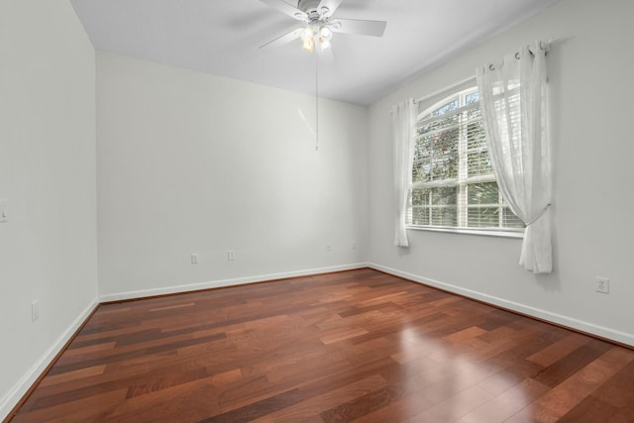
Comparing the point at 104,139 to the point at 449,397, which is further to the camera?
the point at 104,139

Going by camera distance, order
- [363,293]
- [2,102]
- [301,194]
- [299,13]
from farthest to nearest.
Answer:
1. [301,194]
2. [363,293]
3. [299,13]
4. [2,102]

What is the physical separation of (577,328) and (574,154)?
4.78ft

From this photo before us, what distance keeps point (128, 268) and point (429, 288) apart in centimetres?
369

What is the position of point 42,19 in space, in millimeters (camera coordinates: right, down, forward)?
(-1883, -1316, 1807)

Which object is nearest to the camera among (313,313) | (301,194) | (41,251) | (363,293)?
(41,251)

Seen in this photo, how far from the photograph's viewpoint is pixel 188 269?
11.0ft

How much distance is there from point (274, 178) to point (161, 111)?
1621mm

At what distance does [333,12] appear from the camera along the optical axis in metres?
2.19

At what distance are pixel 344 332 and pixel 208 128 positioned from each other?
296 cm

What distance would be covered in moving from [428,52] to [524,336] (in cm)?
303

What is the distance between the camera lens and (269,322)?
8.00 ft

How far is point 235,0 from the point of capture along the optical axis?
2.25m

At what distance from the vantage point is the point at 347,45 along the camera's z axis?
2.89 m

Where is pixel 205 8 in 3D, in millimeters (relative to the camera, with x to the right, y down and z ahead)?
(-985, -1796, 2332)

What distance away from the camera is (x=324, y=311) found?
2.69 metres

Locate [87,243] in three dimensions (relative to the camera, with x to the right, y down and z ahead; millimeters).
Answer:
(-2267, 313, 2607)

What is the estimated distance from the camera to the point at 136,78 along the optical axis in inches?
122

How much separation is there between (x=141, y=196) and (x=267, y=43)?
7.34ft

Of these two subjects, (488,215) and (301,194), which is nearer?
(488,215)

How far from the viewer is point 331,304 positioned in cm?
288

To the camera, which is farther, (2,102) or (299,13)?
(299,13)

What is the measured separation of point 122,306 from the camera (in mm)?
2869
